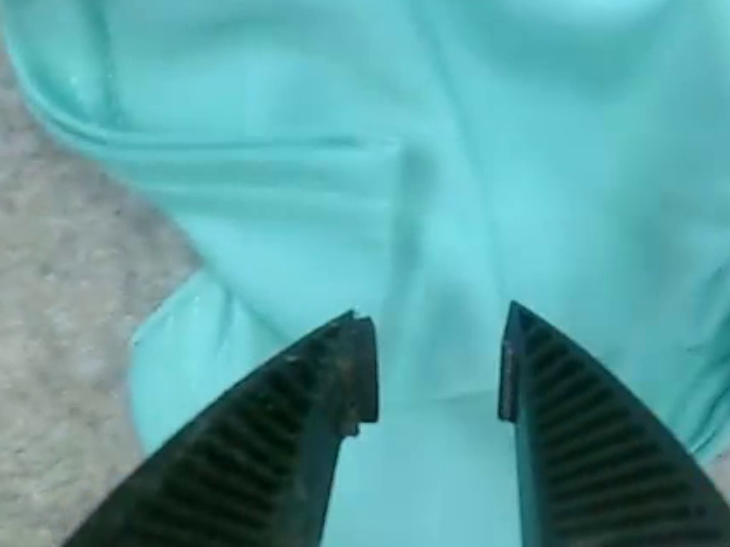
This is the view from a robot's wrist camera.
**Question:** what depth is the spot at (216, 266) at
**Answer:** About 6.2 inches.

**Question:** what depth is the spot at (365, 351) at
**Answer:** About 5.0 inches.

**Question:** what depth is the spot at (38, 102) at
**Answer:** About 5.5 inches.

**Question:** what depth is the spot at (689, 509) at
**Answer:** About 3.4 inches.

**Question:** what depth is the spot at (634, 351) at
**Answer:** About 7.1 inches.

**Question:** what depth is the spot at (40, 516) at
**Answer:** About 7.2 inches.

